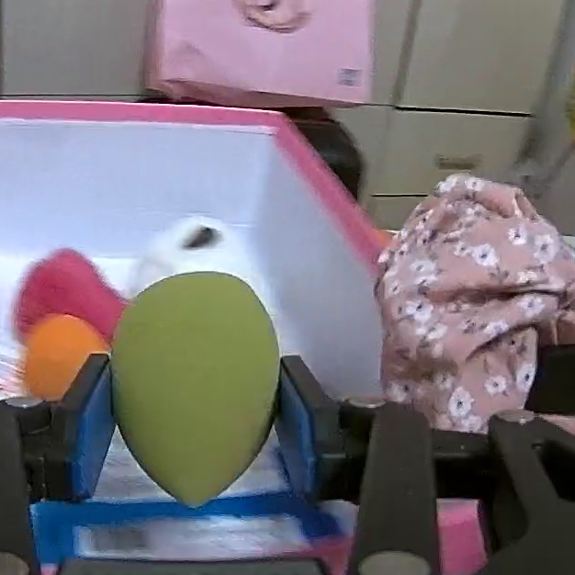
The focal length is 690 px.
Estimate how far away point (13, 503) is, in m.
0.07
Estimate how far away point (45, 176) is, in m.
0.41
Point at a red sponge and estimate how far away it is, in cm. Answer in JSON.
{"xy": [66, 285], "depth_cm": 33.8}
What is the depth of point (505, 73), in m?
1.23
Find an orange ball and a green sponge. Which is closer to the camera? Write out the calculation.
Orange ball: at (61, 343), depth ≈ 29.9 cm
Green sponge: at (193, 359), depth ≈ 14.0 cm
Comparison: 14.0 < 29.9
Closer: green sponge
